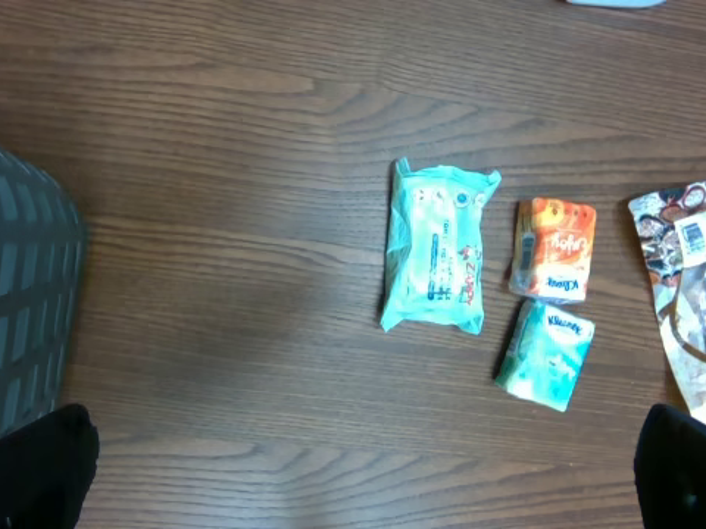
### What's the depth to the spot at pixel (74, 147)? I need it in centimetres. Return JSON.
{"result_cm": 34.0}

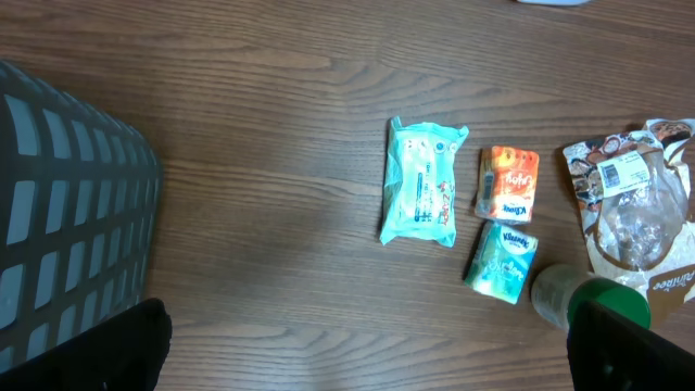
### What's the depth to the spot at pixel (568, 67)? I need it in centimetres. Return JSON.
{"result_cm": 38.9}

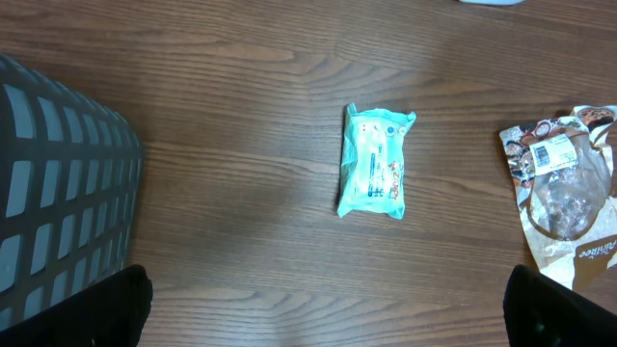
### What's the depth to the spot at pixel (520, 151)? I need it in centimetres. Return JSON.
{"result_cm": 37.2}

